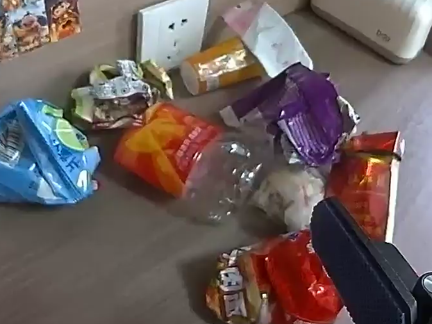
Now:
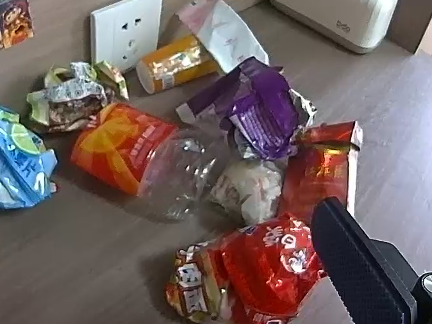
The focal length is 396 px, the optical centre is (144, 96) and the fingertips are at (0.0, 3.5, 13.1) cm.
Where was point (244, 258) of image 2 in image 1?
[287, 264]
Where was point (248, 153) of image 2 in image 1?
[293, 158]
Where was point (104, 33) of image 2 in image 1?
[151, 32]
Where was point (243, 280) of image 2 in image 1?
[285, 285]
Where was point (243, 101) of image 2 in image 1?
[291, 106]
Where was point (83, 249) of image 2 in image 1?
[123, 249]
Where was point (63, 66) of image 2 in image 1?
[109, 63]
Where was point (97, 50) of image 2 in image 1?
[143, 49]
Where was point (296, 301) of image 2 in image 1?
[336, 309]
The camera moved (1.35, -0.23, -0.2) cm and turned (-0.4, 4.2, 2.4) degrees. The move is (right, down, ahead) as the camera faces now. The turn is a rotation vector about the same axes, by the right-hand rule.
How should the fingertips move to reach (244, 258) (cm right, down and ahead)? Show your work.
Same point in image 1: (287, 264)
Lens distortion: too large to triangulate
Depth by eye ≈ 21.5 cm
Right of the camera ≈ 5.9 cm
Down from the camera ≈ 9.6 cm
From the fingertips = (right, down, depth) − fingertips = (5.9, 9.6, 21.5) − (0.0, 3.5, 13.1) = (5.9, 6.1, 8.4) cm
Between the fingers? no
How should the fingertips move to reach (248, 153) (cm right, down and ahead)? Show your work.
Same point in image 1: (293, 158)
Lens distortion: too large to triangulate
Depth by eye ≈ 26.9 cm
Right of the camera ≈ 7.3 cm
Down from the camera ≈ 4.0 cm
From the fingertips = (right, down, depth) − fingertips = (7.3, 4.0, 26.9) − (0.0, 3.5, 13.1) = (7.3, 0.5, 13.8) cm
Between the fingers? no
